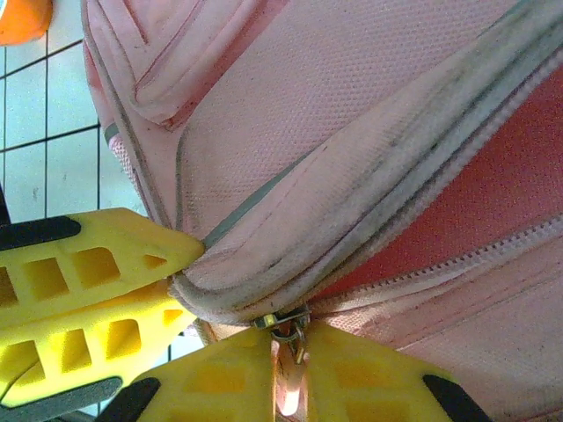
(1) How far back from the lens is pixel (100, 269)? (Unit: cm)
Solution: 9.9
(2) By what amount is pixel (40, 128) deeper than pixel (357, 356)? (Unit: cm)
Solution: 34.4
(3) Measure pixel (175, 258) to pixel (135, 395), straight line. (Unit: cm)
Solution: 4.8
